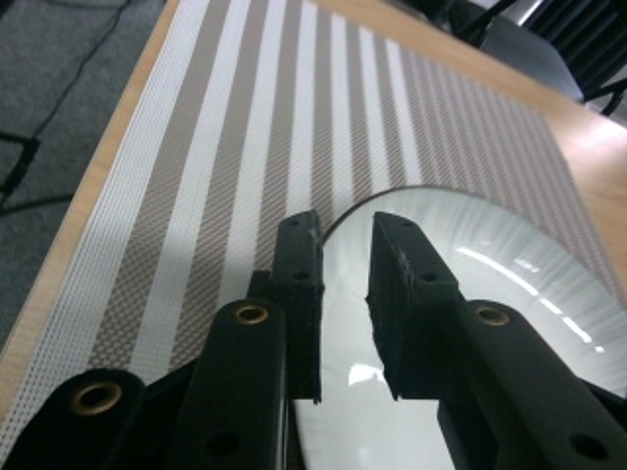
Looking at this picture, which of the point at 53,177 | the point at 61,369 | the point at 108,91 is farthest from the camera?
the point at 108,91

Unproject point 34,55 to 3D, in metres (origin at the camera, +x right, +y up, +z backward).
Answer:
(-0.649, 0.417, -0.970)

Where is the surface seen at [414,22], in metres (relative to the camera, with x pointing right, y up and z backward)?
(0.085, 0.180, -0.361)

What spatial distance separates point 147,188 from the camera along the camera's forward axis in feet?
0.529

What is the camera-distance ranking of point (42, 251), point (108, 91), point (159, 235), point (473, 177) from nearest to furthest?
point (159, 235) → point (473, 177) → point (42, 251) → point (108, 91)

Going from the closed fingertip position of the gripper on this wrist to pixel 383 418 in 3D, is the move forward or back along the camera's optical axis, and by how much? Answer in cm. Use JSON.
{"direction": "forward", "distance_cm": 3.1}

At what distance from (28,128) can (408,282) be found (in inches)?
40.33

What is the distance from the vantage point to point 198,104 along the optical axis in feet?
0.648

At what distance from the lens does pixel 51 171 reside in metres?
0.843

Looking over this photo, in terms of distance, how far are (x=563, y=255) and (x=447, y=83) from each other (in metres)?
0.177

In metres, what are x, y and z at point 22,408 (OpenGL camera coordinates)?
(-0.076, -0.046, -0.109)

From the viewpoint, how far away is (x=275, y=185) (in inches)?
7.49

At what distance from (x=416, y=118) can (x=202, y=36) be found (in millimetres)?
138

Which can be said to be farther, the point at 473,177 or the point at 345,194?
the point at 473,177

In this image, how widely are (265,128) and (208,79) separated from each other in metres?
0.038

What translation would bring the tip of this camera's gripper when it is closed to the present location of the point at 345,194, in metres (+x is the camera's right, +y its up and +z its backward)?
(0.008, 0.027, -0.093)

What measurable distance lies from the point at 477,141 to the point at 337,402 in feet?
0.733

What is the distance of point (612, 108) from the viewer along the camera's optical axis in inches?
40.49

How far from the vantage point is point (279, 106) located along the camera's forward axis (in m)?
0.222

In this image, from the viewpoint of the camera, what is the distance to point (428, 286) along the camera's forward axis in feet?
0.252

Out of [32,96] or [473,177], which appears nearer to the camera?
[473,177]

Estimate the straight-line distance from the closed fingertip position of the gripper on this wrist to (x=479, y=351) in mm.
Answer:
54

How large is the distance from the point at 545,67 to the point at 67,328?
1205mm

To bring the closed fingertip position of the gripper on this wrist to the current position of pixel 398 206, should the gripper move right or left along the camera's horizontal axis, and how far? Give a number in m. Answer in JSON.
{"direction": "right", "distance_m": 0.028}

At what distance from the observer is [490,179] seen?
0.275 meters

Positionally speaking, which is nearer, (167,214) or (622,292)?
(167,214)

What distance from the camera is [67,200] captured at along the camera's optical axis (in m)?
0.826
